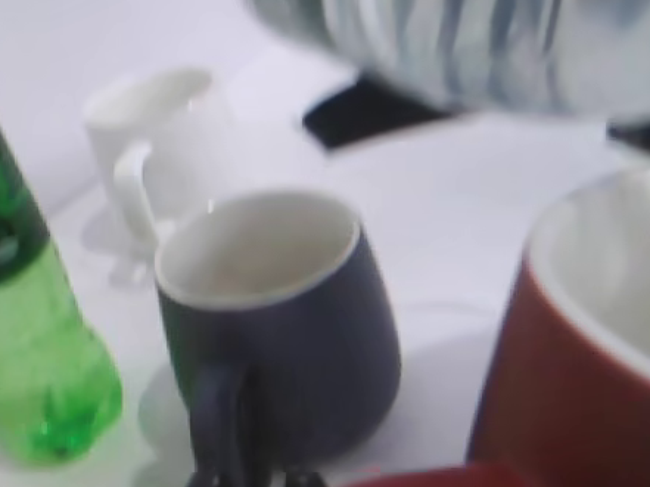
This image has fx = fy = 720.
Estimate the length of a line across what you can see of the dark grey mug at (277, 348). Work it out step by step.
True size ≈ 8.5 cm
Edge pixels: (174, 373), (394, 321)
Apparent size = sqrt((394 - 174)^2 + (373 - 321)^2) = 226 px
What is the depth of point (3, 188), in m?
0.256
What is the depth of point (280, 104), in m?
0.584
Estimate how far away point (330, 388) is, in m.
0.254
